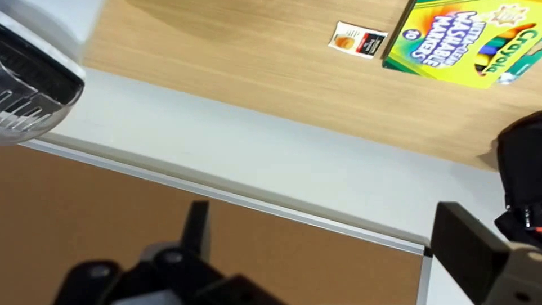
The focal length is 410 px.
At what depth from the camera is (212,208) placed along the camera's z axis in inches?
32.05

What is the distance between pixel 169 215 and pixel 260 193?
0.188 meters

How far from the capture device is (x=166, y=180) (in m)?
0.821

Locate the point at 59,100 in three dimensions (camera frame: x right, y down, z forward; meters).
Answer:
(-0.210, -0.052, 0.400)

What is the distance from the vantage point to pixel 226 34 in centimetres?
63.1

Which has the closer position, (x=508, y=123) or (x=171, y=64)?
(x=508, y=123)

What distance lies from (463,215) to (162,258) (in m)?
0.101

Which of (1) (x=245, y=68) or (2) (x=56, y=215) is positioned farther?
(2) (x=56, y=215)

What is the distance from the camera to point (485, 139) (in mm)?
735

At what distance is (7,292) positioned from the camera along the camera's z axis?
71.6 centimetres

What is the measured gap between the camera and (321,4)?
1.718ft

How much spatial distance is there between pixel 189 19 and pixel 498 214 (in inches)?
28.39

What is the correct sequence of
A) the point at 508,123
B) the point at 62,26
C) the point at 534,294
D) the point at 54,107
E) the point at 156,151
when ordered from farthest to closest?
the point at 156,151, the point at 508,123, the point at 62,26, the point at 54,107, the point at 534,294

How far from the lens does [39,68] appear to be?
0.387 m

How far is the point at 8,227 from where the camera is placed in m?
0.754

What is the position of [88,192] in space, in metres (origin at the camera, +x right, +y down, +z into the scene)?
(-0.362, 0.080, 0.794)

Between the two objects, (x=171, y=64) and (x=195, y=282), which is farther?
(x=171, y=64)

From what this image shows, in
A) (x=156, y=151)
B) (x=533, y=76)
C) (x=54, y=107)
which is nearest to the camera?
(x=54, y=107)

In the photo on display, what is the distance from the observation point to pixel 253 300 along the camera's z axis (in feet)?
0.291

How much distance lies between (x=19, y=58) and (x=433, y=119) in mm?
607

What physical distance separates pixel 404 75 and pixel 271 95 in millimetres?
247

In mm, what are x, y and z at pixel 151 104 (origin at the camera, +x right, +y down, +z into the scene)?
(-254, -102, 867)

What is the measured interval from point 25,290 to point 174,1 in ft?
1.896
